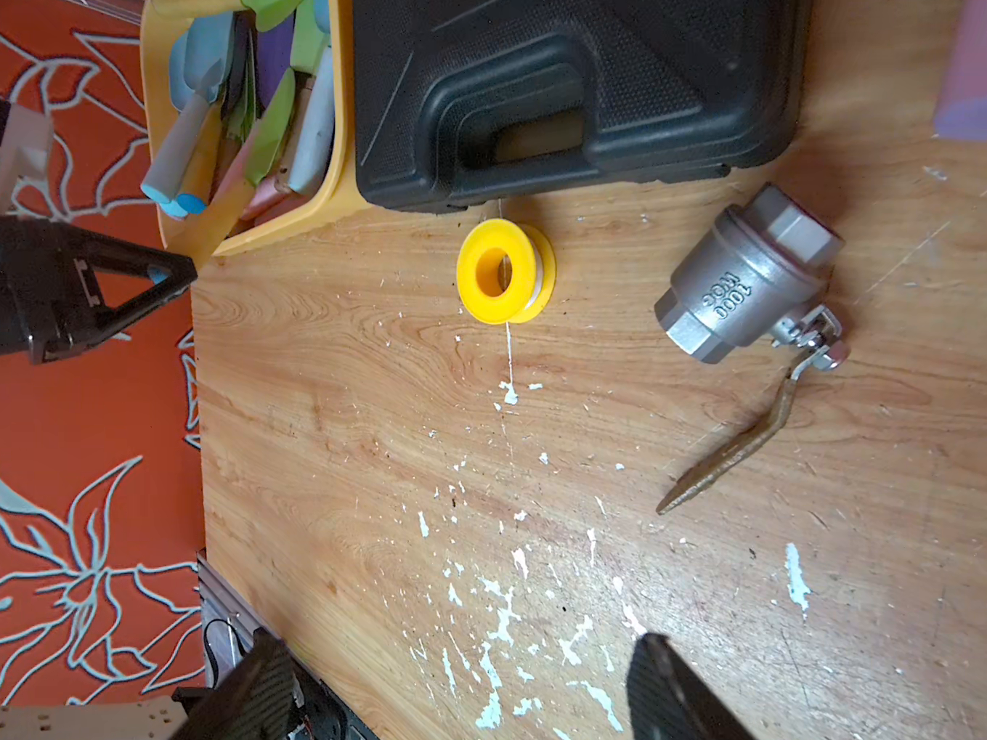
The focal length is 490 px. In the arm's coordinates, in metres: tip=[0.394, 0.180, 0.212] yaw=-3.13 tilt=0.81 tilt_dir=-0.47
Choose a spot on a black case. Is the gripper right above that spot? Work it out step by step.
Black case: at (661, 49)
Where the gripper would land: (733, 463)
Gap right in the image ≈ -0.018 m
Gap up in the image ≈ 0.155 m
Image right, in the arm's axes = (cos(yaw), sin(yaw)) = (cos(-3.13), sin(-3.13)) = (-1.000, -0.012)
Image up, in the arm's axes = (-sin(yaw), cos(yaw)) = (0.012, -1.000)
Move = gap right * image right + gap up * image up = -0.018 * (-1.000, -0.012) + 0.155 * (0.012, -1.000) = (0.020, -0.155) m
Goal = tip + move = (0.394, 0.180) + (0.020, -0.155) = (0.414, 0.025) m
Distance to move = sqrt(0.020^2 + (-0.155)^2) = 0.156 m
Lined up (within 0.02 m)? 0.156 >= 0.02, so no
